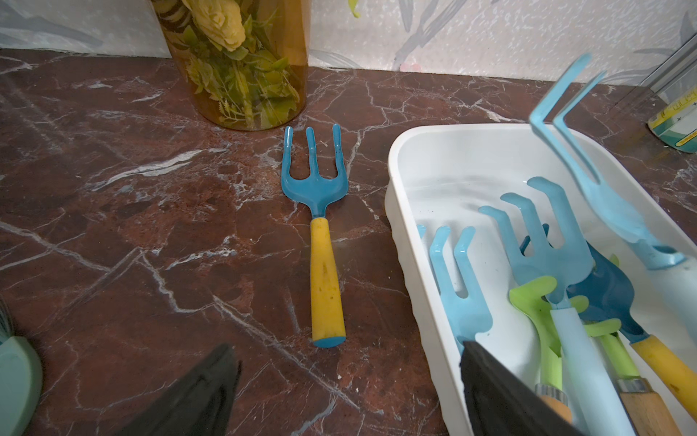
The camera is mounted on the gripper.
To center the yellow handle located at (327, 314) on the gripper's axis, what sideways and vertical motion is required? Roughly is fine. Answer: Left 15 mm, down 56 mm
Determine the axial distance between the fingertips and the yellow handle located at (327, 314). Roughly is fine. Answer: 70 mm
